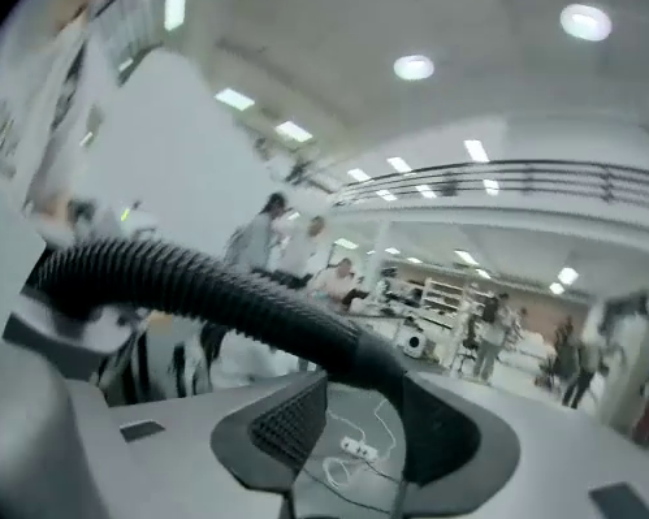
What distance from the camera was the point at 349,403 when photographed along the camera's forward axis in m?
1.48

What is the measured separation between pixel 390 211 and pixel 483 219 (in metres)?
2.13

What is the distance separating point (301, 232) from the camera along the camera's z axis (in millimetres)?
2626

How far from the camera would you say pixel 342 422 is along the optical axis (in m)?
1.24

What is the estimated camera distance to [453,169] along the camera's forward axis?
3.40m

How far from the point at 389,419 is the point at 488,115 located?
5.64 meters

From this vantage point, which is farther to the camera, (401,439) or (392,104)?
(392,104)

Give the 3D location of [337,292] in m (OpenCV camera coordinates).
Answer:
(0.167, 0.433, 2.587)

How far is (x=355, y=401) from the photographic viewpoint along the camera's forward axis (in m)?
1.53

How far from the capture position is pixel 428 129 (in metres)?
4.23

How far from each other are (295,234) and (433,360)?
3.00 m

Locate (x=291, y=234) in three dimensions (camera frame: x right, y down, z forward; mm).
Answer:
(-429, -324, 2618)

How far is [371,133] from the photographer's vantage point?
5.49m

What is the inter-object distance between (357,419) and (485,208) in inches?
133.79

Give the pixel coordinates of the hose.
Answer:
(190,282)

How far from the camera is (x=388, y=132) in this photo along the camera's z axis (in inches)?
200.80

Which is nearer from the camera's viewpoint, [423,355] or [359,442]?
[359,442]

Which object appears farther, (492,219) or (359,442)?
(492,219)
